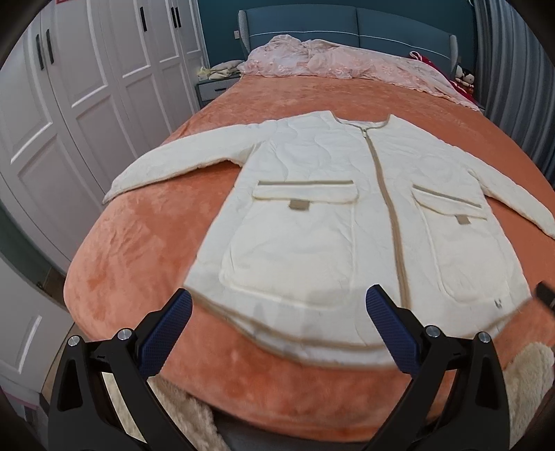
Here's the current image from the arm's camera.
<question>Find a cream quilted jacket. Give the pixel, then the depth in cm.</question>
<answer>column 312, row 207, 29.0 cm</answer>
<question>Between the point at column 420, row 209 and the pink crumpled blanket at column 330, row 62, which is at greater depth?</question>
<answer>The pink crumpled blanket at column 330, row 62</answer>
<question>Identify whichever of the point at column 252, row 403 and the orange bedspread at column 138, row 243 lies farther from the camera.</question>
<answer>The orange bedspread at column 138, row 243</answer>
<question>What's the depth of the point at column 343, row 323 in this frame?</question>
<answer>18.5 cm</answer>
